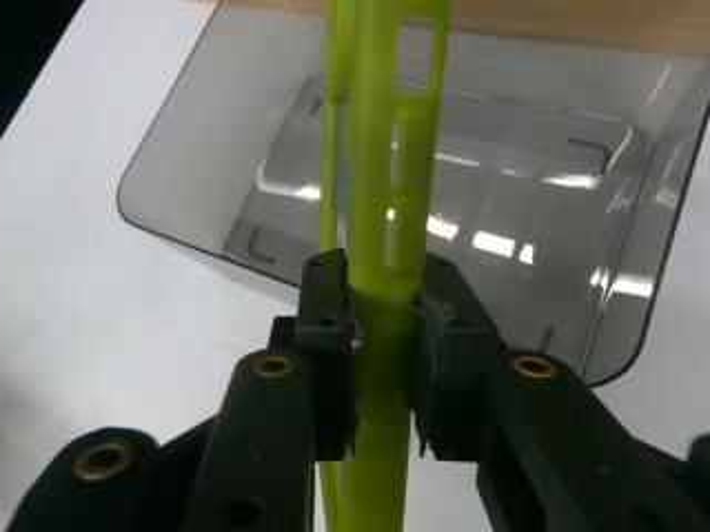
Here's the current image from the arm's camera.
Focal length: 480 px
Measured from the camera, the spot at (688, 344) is 0.237 m away.
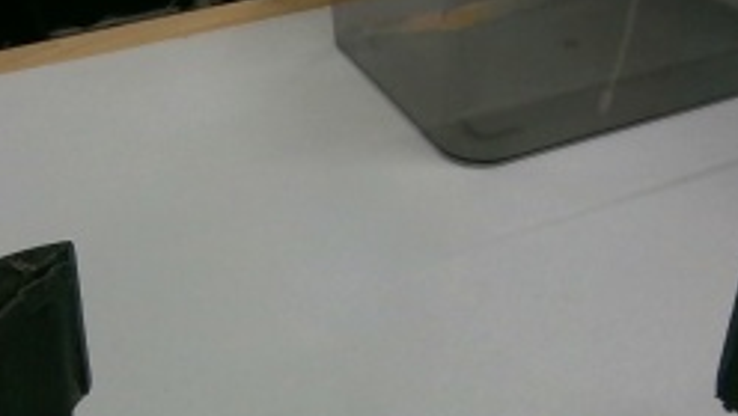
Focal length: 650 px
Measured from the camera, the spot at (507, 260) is 0.230 m away.
